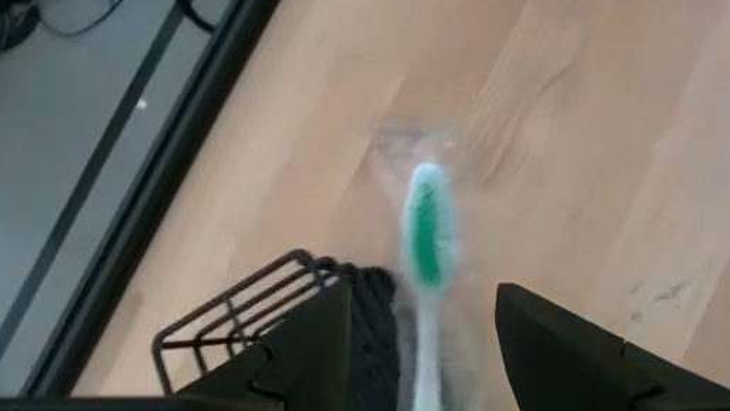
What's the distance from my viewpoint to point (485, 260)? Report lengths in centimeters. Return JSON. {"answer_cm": 23.4}
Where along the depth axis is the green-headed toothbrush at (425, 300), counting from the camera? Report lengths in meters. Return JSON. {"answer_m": 0.239}
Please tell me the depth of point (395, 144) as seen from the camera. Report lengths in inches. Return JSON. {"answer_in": 10.5}
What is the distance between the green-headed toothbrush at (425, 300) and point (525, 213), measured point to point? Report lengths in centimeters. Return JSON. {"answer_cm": 6.8}
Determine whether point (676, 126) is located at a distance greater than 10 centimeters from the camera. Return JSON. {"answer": true}
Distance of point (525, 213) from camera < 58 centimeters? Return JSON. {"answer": true}
